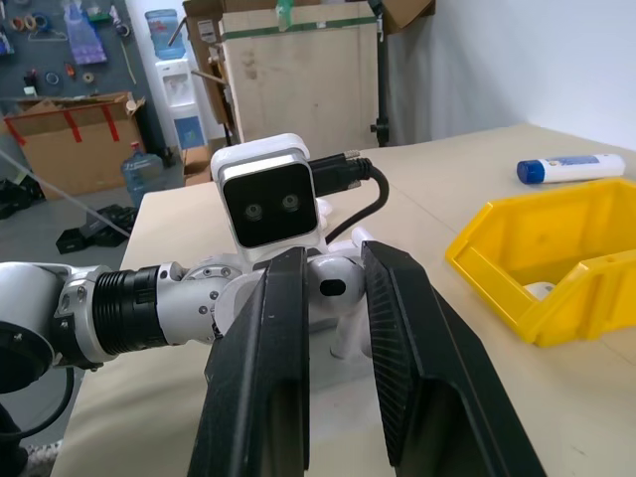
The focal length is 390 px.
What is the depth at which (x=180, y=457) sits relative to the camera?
0.818ft

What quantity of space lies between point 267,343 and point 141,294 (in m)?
0.194

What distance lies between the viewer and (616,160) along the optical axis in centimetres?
52.3

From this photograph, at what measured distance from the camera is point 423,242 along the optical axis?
0.440 metres

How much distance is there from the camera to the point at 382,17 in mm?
1133

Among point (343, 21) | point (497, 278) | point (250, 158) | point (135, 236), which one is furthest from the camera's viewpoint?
point (343, 21)

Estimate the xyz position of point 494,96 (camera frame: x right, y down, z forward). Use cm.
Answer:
(44.3, -34.4, 93.3)

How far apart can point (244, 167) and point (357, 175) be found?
0.061m

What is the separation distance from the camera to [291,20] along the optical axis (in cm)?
103.0

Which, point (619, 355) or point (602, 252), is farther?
point (602, 252)

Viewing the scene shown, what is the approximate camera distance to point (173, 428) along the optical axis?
0.269m

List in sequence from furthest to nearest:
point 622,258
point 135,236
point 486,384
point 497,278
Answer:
1. point 135,236
2. point 497,278
3. point 622,258
4. point 486,384

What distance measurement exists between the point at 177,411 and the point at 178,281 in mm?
111

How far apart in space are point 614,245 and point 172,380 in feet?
1.364

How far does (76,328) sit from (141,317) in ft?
0.119

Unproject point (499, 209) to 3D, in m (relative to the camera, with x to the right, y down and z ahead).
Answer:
(0.159, -0.025, 0.327)

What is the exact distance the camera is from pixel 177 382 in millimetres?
305

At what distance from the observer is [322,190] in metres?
0.194

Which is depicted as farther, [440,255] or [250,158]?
[440,255]

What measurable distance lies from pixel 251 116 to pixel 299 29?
267mm

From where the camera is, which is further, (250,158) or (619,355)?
(619,355)

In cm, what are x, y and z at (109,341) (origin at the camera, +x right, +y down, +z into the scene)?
(-11.9, 6.0, 22.9)

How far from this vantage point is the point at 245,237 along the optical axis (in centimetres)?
17.9
